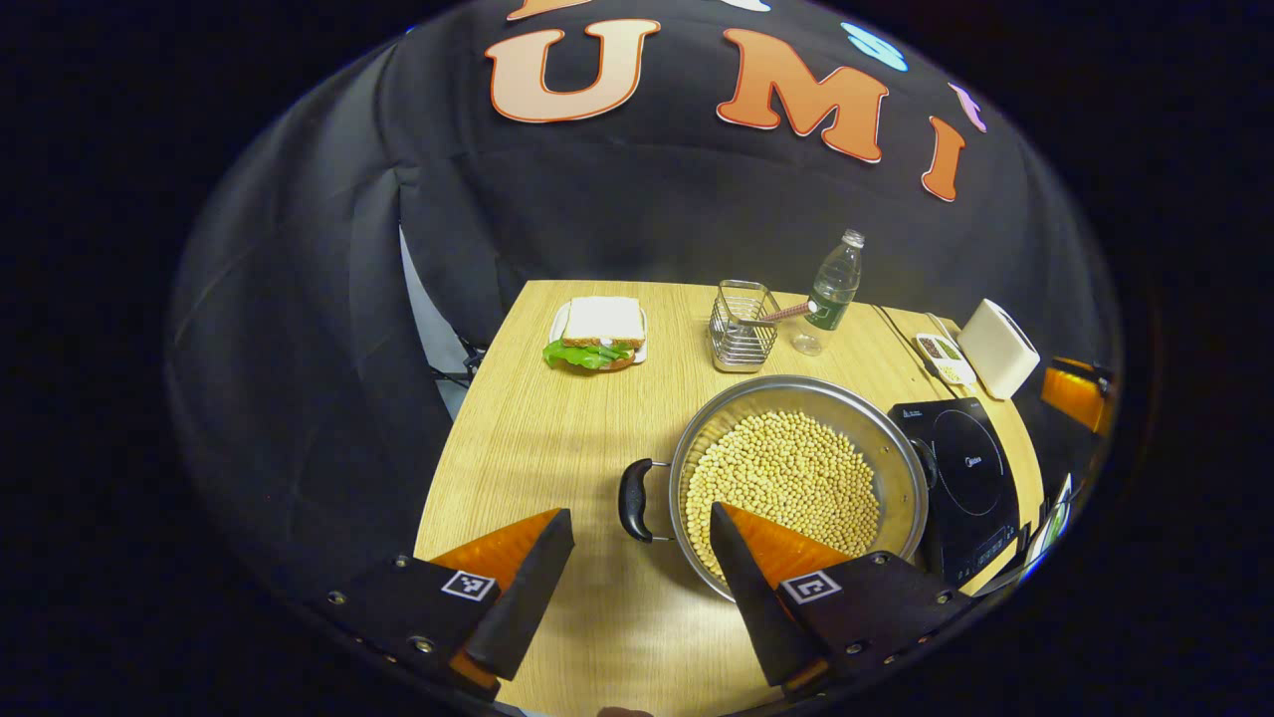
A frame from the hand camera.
[request] Can you tell me which is farther away, the sandwich or the pot? Answer in a sentence.
[reply] I think the sandwich.
[request] Tell me how wide the sandwich is. Answer in cm. Tell me briefly.
[reply] 10.9 centimeters wide.
